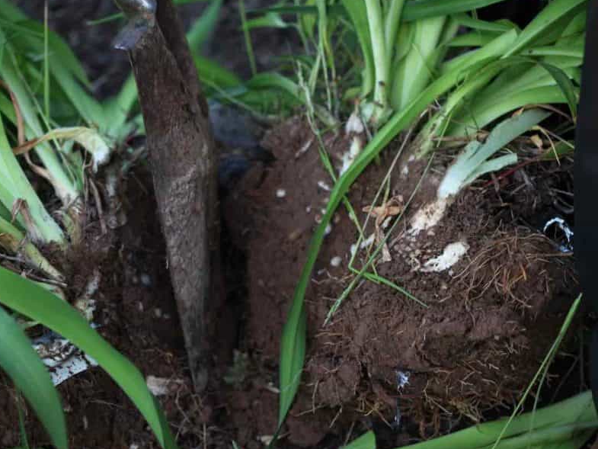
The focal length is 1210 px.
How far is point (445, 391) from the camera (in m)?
0.77
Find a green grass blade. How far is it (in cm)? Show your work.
Position in the image: (365, 160)
Opposite edges: (283, 331), (489, 46)
Span in the image = sqrt((489 - 283)^2 + (331 - 46)^2) = 352 px
Actual span ≈ 22.2 cm
Depth = focal length * actual span / span in the image = 1210 * 22.2 / 352 = 76.3 cm
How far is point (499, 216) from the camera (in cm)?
77.3
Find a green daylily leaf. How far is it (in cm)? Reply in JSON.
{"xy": [10, 357], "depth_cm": 61.1}
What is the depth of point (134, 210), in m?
0.82
